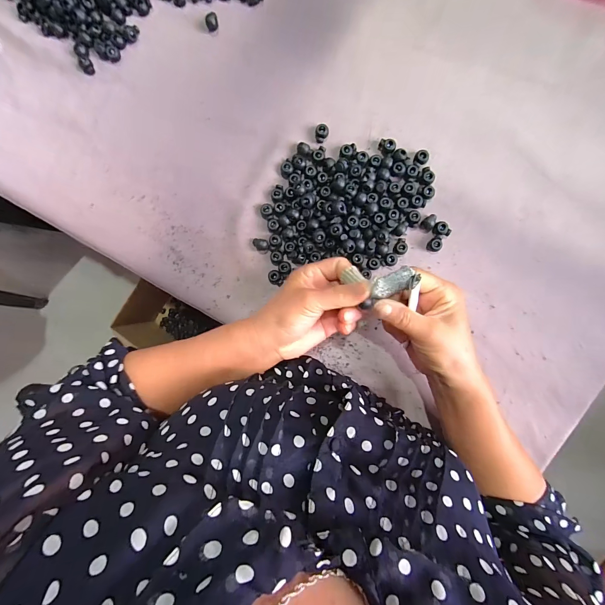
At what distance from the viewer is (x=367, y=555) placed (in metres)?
0.164

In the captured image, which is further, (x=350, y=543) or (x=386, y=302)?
(x=386, y=302)

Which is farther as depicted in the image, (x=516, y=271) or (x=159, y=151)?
(x=159, y=151)

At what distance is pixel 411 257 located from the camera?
0.364 metres

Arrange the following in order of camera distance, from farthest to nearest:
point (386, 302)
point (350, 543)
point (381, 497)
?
point (386, 302) > point (381, 497) > point (350, 543)

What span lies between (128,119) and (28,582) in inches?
17.85

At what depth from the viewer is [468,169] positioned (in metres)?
0.348

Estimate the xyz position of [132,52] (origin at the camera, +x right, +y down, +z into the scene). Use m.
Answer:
(-0.212, -0.313, 0.389)

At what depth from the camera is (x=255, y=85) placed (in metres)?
0.377

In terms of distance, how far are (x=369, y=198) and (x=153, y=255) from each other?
0.278 m

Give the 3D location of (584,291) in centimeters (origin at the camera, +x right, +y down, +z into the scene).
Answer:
(32.4, -1.2, 34.4)

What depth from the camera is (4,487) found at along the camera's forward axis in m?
0.175

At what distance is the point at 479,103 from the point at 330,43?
0.188 meters

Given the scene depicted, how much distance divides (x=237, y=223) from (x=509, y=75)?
35.7cm

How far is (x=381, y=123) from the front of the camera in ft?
1.195

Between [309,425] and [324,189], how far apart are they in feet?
0.866

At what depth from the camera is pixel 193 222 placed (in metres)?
0.389

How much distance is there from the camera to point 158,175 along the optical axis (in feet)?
1.290

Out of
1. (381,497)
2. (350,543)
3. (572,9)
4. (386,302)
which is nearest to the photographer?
(350,543)

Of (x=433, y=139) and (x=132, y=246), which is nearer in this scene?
(x=433, y=139)

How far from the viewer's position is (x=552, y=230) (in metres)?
0.342

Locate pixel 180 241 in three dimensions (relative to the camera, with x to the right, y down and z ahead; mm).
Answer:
(-154, -77, 389)

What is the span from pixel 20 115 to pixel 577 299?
2.396ft
